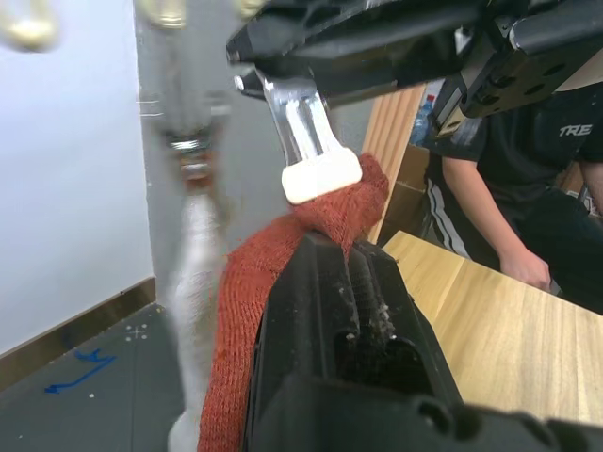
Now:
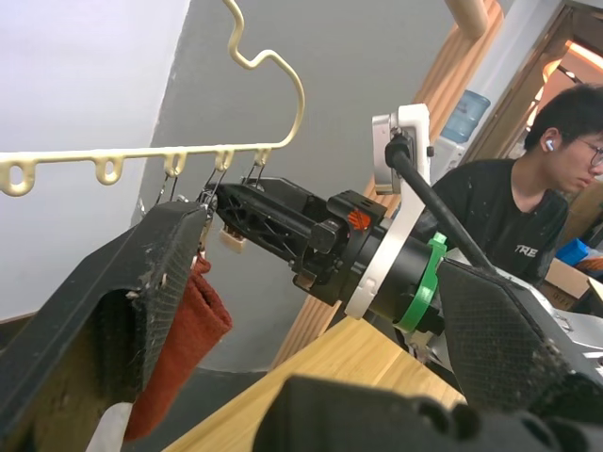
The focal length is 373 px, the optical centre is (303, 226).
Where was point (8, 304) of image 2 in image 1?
[29, 332]
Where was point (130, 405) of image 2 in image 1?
on the gripper
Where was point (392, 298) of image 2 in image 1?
moved
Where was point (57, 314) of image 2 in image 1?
on the gripper
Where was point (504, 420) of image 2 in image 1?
on the gripper
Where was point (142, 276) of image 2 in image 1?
on the gripper
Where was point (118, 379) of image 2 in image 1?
on the gripper
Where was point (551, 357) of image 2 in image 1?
on the gripper
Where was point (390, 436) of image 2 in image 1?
on the gripper
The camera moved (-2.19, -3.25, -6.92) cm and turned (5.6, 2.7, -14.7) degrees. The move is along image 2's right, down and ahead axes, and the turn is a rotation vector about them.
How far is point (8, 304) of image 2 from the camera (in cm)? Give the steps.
In image 1: (29, 332)
Lens distortion: too large to triangulate
Depth by eye ≈ 81.0 cm
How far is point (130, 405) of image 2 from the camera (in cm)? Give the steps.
In image 1: it moves with the camera, so can't triangulate
Depth by eye ≈ 7.5 cm
